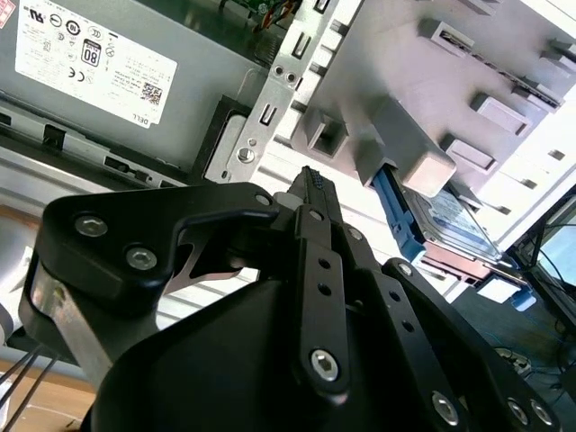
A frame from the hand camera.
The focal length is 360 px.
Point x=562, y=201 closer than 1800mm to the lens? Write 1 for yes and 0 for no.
1
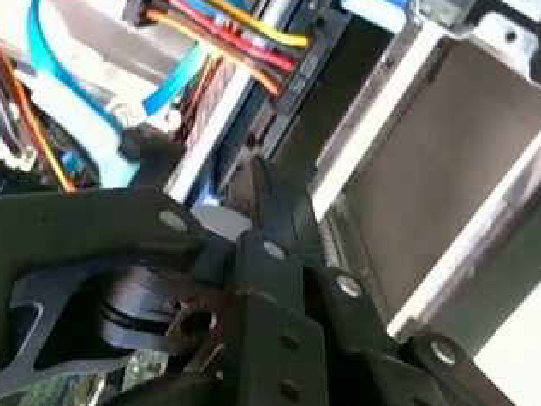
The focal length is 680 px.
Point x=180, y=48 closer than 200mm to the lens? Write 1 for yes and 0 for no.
0
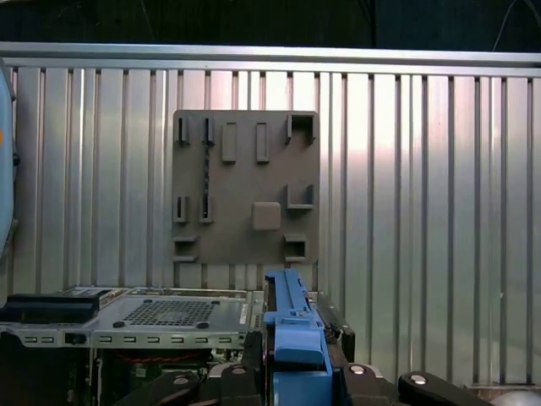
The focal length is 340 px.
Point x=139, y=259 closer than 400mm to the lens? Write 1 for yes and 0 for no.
0
